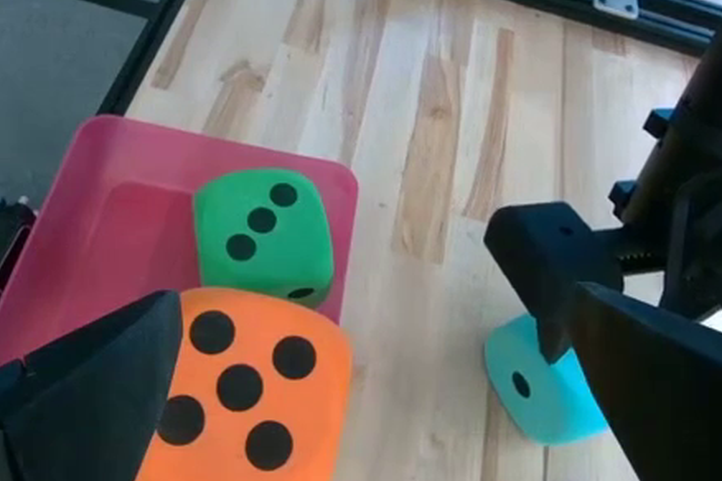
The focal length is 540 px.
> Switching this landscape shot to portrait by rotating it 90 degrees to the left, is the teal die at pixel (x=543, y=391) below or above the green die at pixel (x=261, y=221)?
above
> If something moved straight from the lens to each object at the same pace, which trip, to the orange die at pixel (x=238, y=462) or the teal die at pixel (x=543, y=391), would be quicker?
the orange die
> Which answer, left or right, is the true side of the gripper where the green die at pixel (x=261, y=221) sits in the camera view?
left
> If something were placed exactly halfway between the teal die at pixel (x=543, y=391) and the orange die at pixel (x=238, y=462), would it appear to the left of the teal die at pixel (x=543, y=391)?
yes
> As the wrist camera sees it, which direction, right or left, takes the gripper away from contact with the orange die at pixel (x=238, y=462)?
right
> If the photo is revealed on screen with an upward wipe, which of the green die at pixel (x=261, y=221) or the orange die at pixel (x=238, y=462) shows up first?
the orange die
